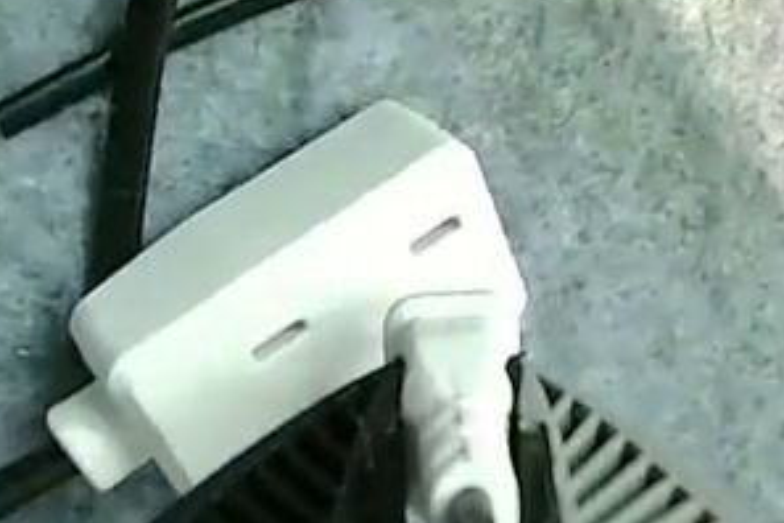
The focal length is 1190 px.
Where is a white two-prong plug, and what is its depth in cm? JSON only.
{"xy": [450, 368], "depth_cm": 12.4}
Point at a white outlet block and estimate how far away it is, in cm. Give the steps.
Pixel: (270, 302)
Endpoints: (48, 427), (484, 183)
Span in pixels = √((484 - 48)² + (427 - 183)²) = 500 px
Actual span ≈ 5.9 cm
Distance = focal length · actual span / span in pixels = 1190 · 5.9 / 500 = 14.0 cm
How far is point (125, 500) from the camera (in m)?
0.156
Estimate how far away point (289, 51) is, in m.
0.150
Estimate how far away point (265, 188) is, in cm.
14.9
